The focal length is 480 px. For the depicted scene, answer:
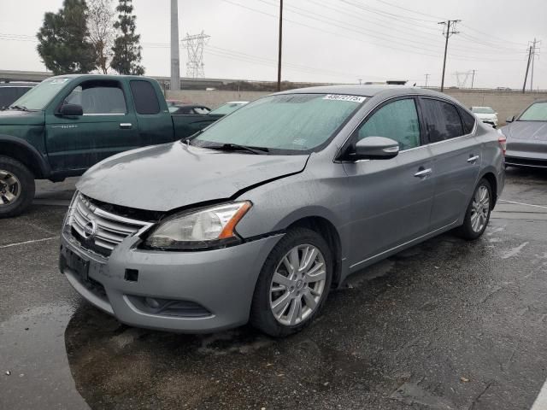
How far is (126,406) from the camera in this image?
2.42m

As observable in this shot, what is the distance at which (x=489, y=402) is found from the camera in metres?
2.49

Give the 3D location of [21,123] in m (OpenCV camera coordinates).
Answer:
(-3.12, -1.01, 5.91)

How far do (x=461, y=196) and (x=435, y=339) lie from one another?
195cm

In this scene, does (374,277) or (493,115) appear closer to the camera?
(374,277)

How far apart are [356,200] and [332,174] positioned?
0.93 ft

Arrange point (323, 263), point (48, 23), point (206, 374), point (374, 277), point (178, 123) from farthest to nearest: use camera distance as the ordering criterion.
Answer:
point (48, 23) > point (178, 123) > point (374, 277) > point (323, 263) > point (206, 374)

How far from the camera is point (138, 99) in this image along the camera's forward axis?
275 inches

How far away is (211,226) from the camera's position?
2.65 m

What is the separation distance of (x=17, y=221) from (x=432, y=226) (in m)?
4.91

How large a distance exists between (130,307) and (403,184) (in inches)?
89.7

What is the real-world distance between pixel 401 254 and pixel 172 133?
4.01 meters

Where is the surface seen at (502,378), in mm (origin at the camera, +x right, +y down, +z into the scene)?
(1299, 984, 2697)

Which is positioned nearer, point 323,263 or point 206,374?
point 206,374

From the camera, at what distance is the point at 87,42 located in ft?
137

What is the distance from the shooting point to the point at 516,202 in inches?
294

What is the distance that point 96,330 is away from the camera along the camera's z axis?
3193mm

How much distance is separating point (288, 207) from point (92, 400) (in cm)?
149

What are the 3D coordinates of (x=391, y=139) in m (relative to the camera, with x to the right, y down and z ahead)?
(0.90, -0.50, 3.63)

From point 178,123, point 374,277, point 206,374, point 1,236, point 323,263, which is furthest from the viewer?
point 178,123

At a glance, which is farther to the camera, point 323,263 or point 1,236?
point 1,236

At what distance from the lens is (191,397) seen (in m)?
2.50

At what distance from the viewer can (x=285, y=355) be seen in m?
2.91
